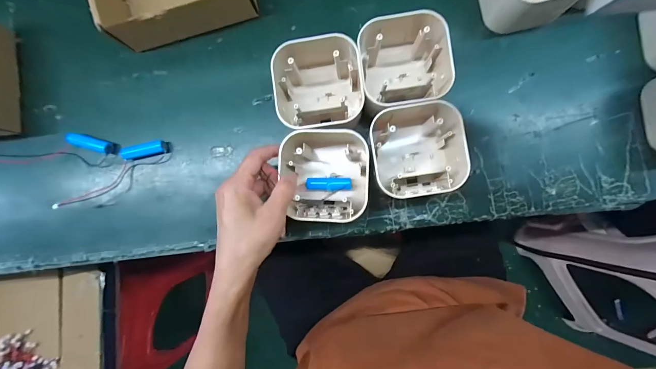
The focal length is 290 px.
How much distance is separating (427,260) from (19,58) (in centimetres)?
67.1

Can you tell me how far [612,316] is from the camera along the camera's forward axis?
0.95 meters

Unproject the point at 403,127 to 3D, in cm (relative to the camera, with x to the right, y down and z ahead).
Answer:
(8.6, -6.5, 33.1)

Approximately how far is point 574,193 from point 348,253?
374 mm

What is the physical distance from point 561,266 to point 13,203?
3.908 ft

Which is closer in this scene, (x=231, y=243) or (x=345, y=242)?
(x=231, y=243)

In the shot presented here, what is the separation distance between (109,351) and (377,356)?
54.7cm

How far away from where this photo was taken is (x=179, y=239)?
0.35 metres

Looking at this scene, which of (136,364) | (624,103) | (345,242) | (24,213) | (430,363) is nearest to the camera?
(430,363)

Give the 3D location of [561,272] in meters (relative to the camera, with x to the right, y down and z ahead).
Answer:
(0.682, 0.258, 0.851)

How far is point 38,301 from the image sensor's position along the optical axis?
541 mm

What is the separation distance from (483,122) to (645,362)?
2.852ft

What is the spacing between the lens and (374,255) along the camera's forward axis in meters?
0.59

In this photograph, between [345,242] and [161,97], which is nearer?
[161,97]

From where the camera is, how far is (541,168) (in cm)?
32.7

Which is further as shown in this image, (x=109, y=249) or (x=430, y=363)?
(x=109, y=249)

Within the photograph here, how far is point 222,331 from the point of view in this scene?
0.850 feet

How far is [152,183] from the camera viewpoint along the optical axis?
0.35 meters

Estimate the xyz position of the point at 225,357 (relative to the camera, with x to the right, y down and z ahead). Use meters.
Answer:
(-0.095, 0.160, 0.271)

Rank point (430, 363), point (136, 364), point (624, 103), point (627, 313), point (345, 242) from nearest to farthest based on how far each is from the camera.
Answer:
point (430, 363), point (624, 103), point (345, 242), point (136, 364), point (627, 313)

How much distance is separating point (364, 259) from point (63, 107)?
520 millimetres

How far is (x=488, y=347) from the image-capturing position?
24.7 centimetres

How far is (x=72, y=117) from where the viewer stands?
363 millimetres
